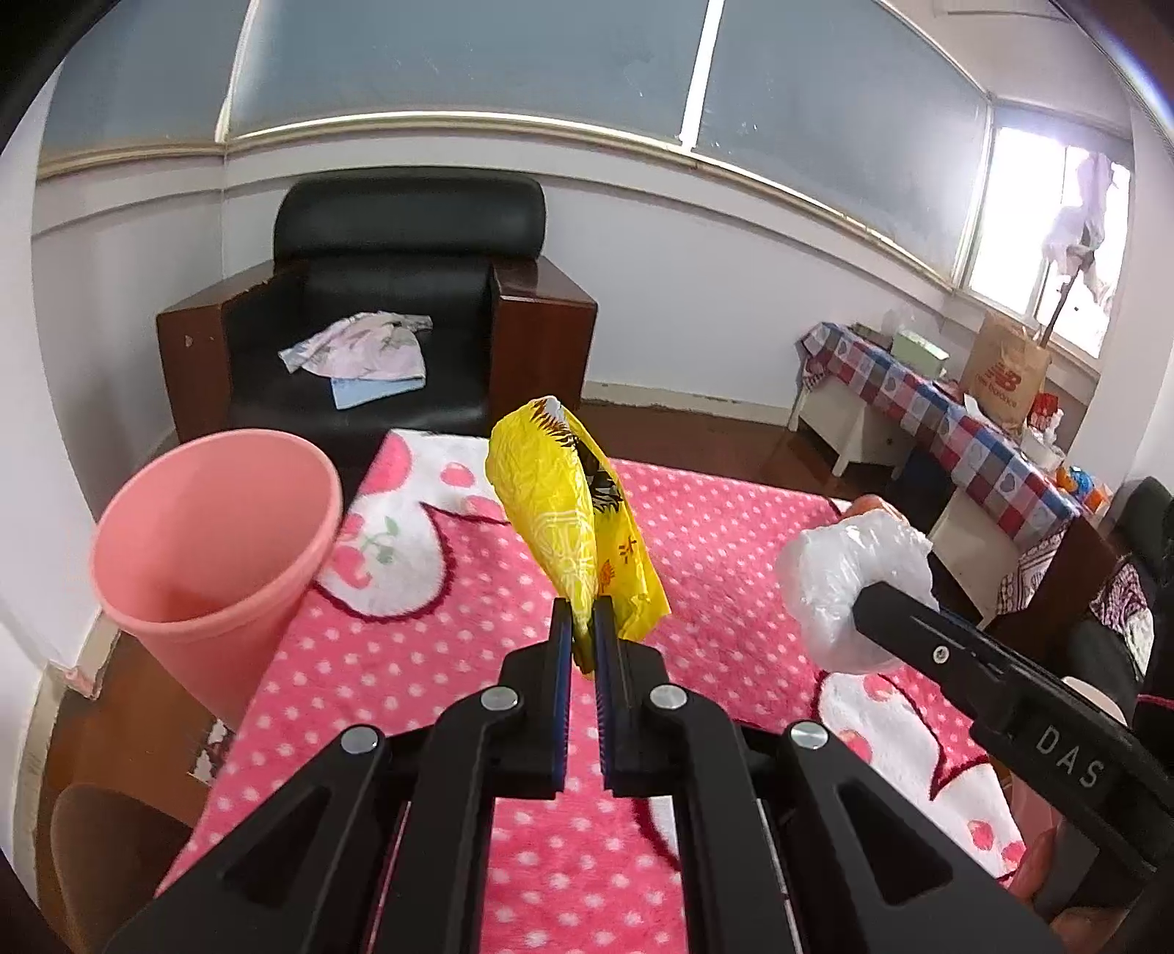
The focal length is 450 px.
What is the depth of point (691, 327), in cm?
159.6
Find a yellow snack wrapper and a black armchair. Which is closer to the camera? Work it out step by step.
Yellow snack wrapper: at (556, 485), depth ≈ 13.4 cm
Black armchair: at (442, 243), depth ≈ 107.4 cm
Depths: 13.4 < 107.4
Answer: yellow snack wrapper
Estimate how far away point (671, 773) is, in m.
0.066
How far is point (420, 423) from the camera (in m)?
0.777
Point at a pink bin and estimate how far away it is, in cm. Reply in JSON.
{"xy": [213, 541], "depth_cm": 32.7}
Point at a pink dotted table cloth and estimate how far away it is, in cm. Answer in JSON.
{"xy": [430, 588], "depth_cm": 28.4}
